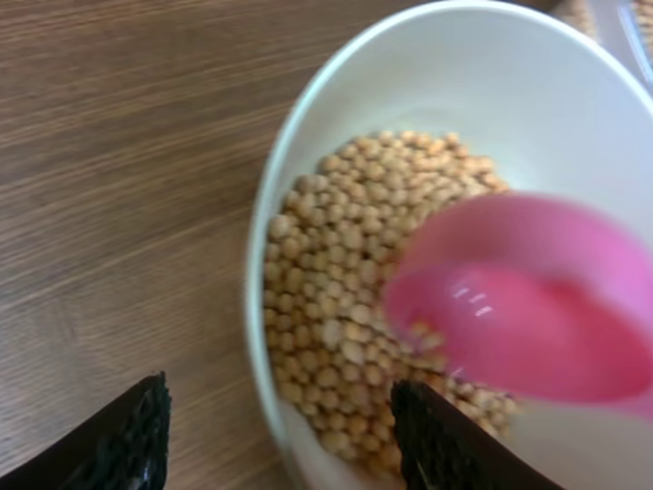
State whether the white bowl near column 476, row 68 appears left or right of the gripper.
Hmm, right.

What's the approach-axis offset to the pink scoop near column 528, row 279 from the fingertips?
That'd be 0.029 meters.

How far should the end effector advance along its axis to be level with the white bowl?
0.092 meters from the fingertips.

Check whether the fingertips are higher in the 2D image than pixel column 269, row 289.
No.

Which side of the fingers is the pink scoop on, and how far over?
Estimate: 0.063 meters to the right.

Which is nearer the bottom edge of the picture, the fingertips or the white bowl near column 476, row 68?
The fingertips are closer to the bottom edge than the white bowl near column 476, row 68.

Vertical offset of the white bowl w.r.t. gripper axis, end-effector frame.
You need 0.061 meters up.

